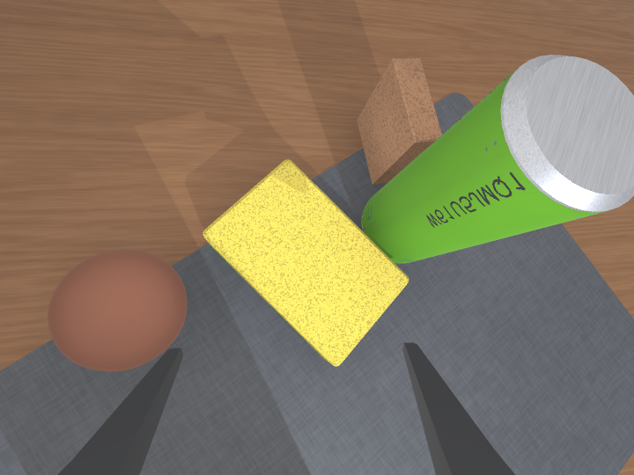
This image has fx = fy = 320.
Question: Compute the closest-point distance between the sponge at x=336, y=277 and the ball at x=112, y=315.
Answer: 2 cm

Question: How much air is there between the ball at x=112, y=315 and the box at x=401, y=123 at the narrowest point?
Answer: 14 cm

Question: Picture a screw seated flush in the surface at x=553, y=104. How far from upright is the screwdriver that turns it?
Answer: 0 degrees

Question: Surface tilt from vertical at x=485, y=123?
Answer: 0 degrees

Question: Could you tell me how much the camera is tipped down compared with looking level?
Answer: 74 degrees

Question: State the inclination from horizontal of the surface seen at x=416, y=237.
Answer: 90 degrees

